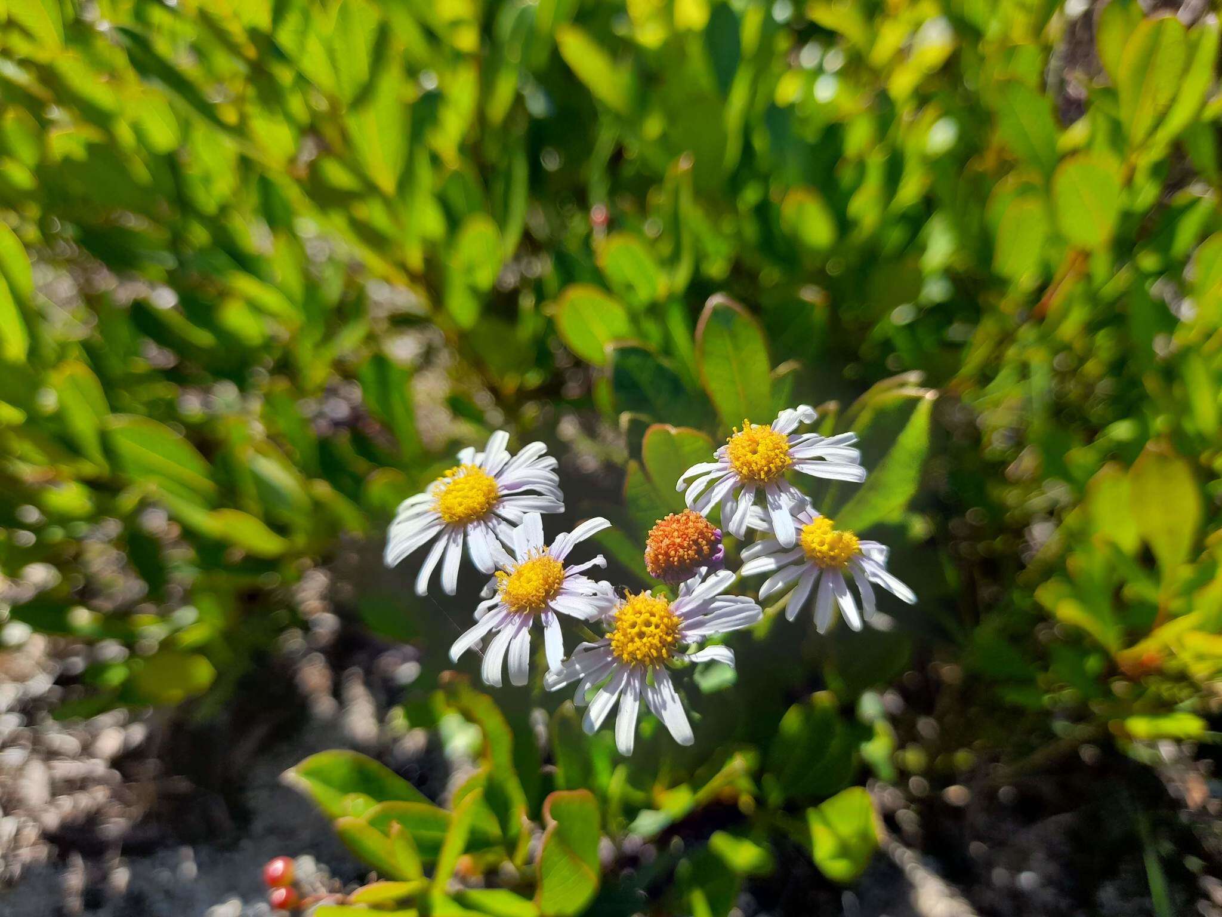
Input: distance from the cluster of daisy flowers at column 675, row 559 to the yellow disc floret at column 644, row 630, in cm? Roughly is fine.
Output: 1 centimetre
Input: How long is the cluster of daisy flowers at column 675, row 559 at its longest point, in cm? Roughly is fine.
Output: 6 centimetres
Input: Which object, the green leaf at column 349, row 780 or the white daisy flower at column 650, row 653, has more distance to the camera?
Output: The green leaf
